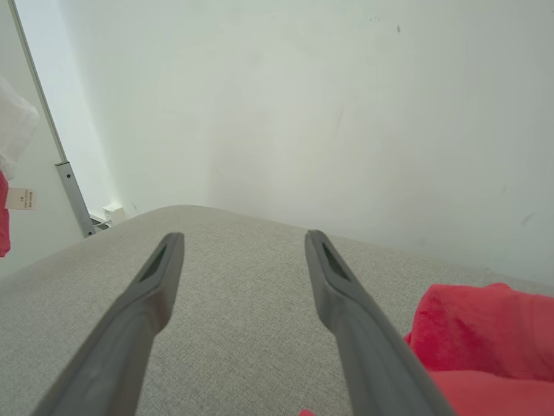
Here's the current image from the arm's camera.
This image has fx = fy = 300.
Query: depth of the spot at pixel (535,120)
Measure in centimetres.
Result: 38.7
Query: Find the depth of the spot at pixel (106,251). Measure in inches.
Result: 16.3
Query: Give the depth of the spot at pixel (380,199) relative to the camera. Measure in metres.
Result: 0.528
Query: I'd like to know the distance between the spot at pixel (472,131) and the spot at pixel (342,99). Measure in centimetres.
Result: 19.4
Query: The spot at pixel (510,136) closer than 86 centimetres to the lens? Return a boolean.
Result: True
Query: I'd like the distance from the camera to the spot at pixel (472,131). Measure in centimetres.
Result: 42.7
